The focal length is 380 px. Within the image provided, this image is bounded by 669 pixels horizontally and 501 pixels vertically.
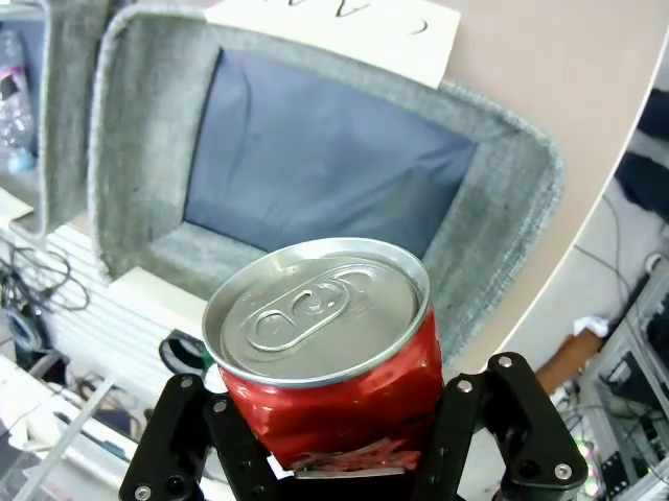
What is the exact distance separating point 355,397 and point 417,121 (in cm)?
20.1

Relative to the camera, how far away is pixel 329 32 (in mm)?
159

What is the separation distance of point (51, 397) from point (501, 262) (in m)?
0.952

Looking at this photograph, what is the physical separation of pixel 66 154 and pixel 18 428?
3.541 feet

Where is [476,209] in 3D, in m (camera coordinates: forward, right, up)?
(0.241, 0.100, 0.035)

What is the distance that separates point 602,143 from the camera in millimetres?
210

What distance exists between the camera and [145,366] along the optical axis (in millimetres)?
698

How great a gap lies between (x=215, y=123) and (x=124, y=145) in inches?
2.95

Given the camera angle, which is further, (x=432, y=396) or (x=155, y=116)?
(x=155, y=116)

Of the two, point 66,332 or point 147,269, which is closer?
point 147,269

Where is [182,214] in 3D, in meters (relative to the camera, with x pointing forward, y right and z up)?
(0.327, -0.131, 0.043)

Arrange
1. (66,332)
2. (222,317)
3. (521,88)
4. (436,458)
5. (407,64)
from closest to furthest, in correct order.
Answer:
(436,458) < (222,317) < (407,64) < (521,88) < (66,332)

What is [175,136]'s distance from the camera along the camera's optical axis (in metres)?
0.282

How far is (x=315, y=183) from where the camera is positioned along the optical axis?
0.279 m

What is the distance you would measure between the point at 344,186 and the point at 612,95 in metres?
0.211

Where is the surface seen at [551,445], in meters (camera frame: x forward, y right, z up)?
(0.074, 0.055, -0.045)

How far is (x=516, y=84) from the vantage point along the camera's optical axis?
21.5 cm

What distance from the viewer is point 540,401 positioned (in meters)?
0.090

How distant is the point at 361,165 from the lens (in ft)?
0.864

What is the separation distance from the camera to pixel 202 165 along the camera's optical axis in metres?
0.301

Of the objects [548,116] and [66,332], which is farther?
[66,332]

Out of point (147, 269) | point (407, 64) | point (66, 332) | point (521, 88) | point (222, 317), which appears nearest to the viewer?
point (222, 317)

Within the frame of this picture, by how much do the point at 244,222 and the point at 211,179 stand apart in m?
0.046
